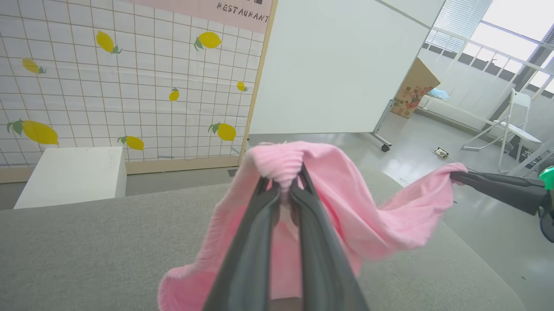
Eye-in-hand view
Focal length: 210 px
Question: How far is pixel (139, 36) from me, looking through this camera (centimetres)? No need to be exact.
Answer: That's 59 cm.

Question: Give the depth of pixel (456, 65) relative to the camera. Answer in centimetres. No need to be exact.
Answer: Roughly 294 cm from the viewpoint.

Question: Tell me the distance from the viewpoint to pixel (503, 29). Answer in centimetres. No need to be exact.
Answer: Approximately 248 cm.

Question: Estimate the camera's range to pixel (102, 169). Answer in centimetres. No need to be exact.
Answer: Around 65 cm.

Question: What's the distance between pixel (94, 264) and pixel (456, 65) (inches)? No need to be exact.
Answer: I get 162 in.

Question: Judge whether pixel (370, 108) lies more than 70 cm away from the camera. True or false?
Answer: true

